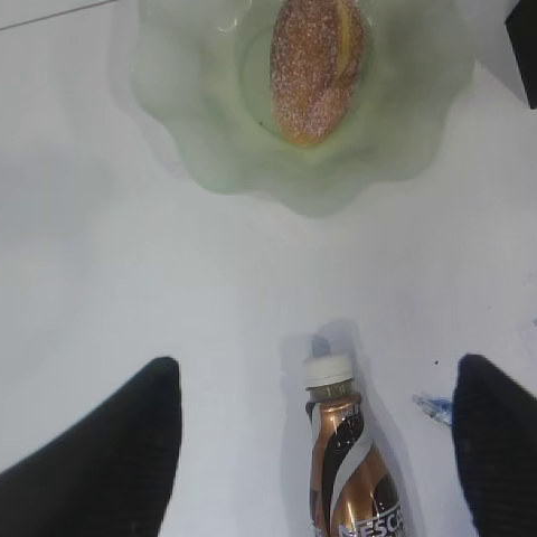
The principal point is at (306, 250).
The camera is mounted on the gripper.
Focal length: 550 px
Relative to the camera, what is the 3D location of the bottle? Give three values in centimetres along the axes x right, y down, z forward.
2.7, 14.6, 33.0

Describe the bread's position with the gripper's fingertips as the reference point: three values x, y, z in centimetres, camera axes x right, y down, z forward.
0.6, -16.6, 22.4

